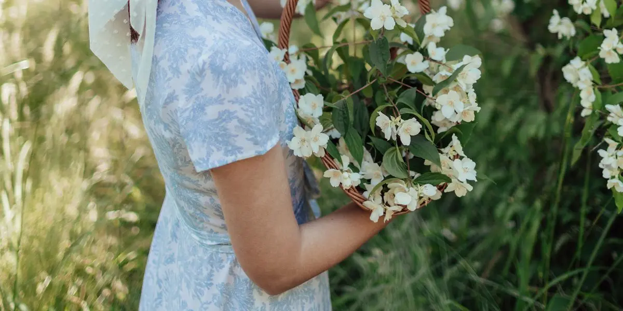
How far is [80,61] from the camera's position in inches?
87.4

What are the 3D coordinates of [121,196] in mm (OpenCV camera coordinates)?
(-700, 152, 1925)

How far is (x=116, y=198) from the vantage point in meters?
1.92

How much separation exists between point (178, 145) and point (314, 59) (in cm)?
40

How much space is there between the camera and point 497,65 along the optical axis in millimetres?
2285

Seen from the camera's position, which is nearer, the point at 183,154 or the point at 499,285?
the point at 183,154

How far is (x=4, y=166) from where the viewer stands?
1.64m

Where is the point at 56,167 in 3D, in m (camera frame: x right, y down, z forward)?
(-0.89, 0.04, 1.83)

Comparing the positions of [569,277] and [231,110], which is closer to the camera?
[231,110]

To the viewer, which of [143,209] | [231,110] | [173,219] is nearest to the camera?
[231,110]

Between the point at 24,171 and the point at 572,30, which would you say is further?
the point at 24,171

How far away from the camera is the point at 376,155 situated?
2.87 feet

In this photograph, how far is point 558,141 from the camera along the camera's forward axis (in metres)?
1.95

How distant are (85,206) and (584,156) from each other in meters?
1.66

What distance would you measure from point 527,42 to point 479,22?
15.1 inches

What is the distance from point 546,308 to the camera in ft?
4.65

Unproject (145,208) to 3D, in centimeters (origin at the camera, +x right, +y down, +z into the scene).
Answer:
(-67, 21, 210)

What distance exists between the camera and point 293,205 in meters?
0.92

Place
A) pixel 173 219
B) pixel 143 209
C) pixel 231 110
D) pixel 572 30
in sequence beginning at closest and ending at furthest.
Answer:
pixel 231 110 < pixel 173 219 < pixel 572 30 < pixel 143 209

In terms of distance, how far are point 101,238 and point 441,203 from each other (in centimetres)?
134

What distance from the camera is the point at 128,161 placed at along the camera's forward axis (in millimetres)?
2086

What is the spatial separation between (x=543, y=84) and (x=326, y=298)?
4.11ft

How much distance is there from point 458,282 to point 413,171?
100 cm
